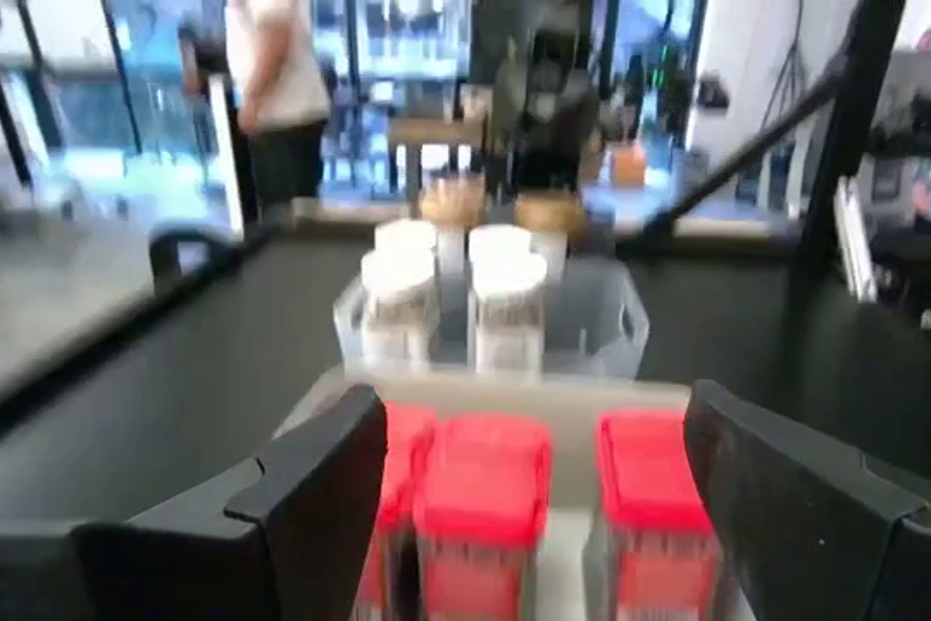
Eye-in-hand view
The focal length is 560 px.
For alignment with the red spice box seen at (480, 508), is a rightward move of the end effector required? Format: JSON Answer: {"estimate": false}
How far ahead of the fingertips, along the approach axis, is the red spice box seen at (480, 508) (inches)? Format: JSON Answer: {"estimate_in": 2.6}
